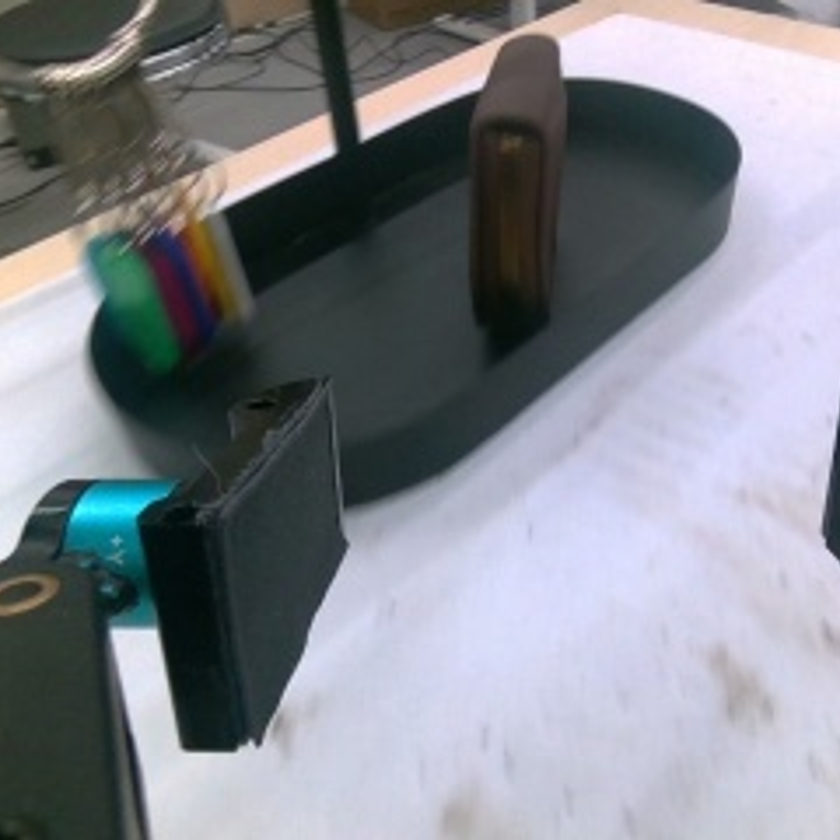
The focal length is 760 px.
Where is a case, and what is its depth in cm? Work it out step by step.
Position in the image: (516, 173)
Opposite edges: (470, 192), (558, 192)
Apparent size = 558 - 470 = 88 px
True size ~ 3.0 cm
Distance from the camera = focal length * true size / apparent size = 760 * 3.0 / 88 = 25.9 cm
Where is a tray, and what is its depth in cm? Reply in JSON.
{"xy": [652, 211], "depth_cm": 36.0}
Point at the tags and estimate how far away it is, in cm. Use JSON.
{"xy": [162, 292], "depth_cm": 24.6}
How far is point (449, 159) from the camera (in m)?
0.392
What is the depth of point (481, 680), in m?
0.197
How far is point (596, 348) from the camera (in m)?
0.288
